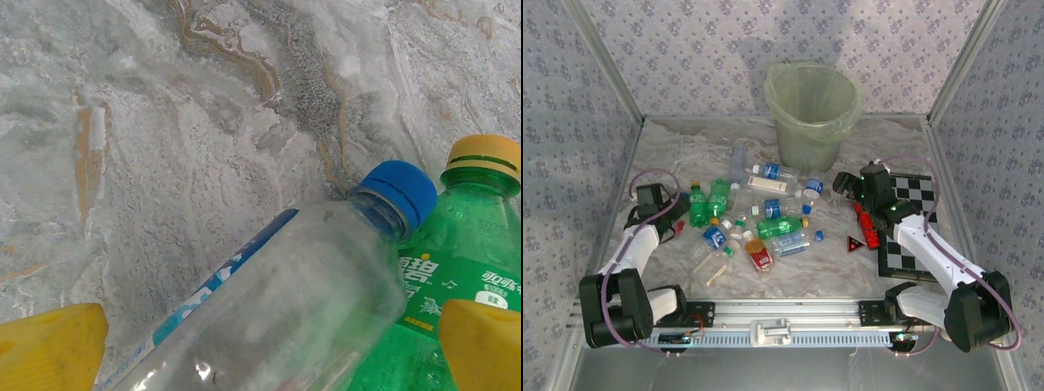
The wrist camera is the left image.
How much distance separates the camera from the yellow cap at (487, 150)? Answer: 14.6 centimetres
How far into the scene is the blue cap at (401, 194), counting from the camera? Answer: 13.1 centimetres
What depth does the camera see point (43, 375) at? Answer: 7.1 centimetres
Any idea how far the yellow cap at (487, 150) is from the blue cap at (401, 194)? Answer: 5.2 centimetres
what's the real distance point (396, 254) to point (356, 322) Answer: 3.8 centimetres
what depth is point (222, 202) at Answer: 15.4 centimetres
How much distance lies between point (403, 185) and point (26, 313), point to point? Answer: 15.6 centimetres
